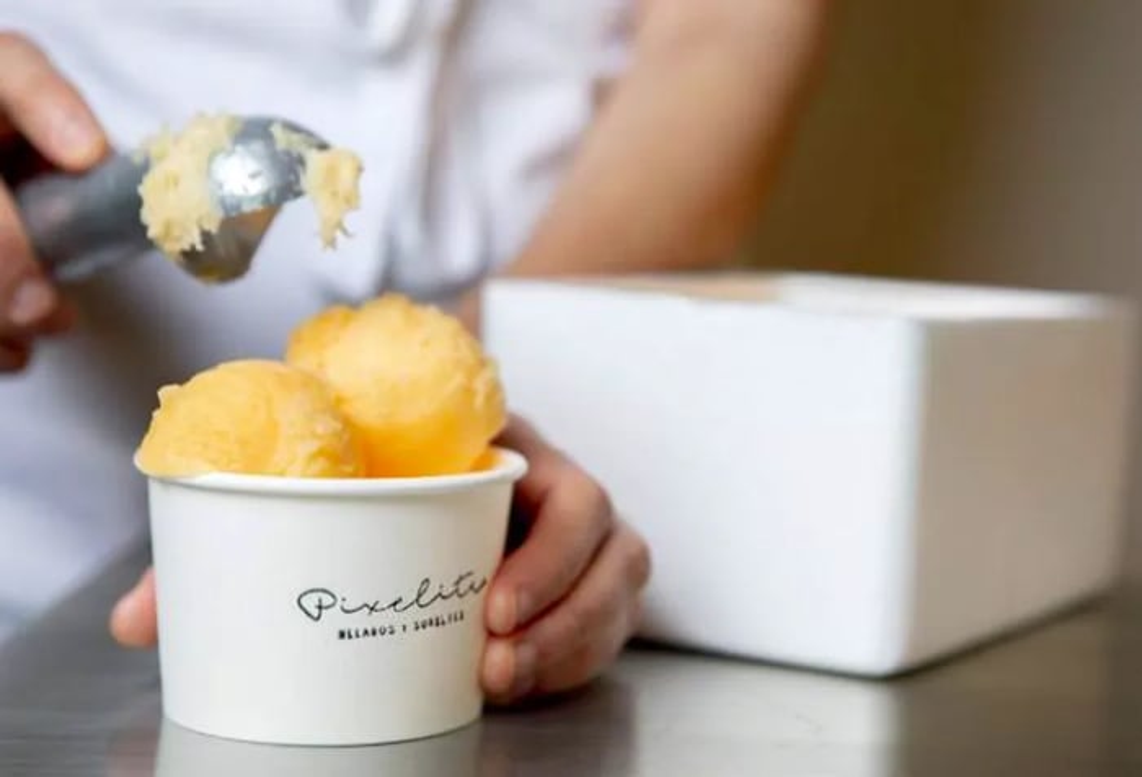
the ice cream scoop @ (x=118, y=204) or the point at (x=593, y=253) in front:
ice cream scoop @ (x=118, y=204)
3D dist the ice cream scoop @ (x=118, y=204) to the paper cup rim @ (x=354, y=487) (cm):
14.2
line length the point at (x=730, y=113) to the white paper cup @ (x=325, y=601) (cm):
41.7
